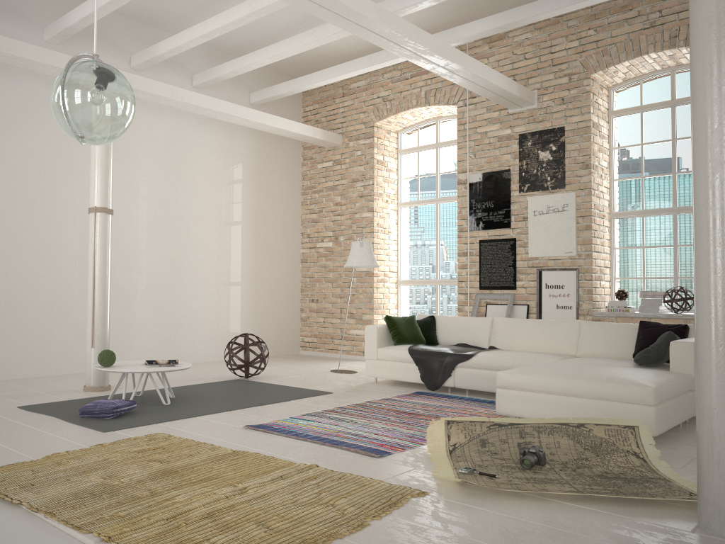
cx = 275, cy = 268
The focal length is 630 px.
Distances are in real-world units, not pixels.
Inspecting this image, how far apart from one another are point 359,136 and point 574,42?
11.1 feet

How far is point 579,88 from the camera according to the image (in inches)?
306

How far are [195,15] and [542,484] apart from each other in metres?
7.35

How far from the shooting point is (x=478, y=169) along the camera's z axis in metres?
8.68

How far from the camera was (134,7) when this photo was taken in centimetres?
831

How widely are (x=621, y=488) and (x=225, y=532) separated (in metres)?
2.13

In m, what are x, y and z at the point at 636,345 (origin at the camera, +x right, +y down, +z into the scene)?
(3.38, 0.72, 5.92)

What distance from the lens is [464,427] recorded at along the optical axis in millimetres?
4177

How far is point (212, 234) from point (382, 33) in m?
4.46

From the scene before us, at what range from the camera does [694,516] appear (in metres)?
2.96

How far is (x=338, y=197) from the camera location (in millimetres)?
10422

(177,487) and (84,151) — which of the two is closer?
(177,487)

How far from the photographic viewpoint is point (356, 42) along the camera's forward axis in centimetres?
938

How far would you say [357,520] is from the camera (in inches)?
112

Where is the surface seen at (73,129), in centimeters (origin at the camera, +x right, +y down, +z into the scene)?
(-118, -81, 368)

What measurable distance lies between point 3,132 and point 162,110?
7.65 ft

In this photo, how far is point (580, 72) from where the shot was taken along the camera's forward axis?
7778mm

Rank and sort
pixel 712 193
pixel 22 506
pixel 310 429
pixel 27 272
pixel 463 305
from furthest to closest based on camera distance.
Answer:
pixel 463 305 > pixel 27 272 > pixel 310 429 > pixel 22 506 > pixel 712 193

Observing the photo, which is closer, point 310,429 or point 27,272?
point 310,429

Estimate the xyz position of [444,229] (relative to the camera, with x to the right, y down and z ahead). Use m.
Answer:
(2.63, -0.60, 9.79)

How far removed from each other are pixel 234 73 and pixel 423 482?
6.75m

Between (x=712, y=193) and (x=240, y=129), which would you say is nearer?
(x=712, y=193)

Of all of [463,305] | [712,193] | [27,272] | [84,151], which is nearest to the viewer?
[712,193]
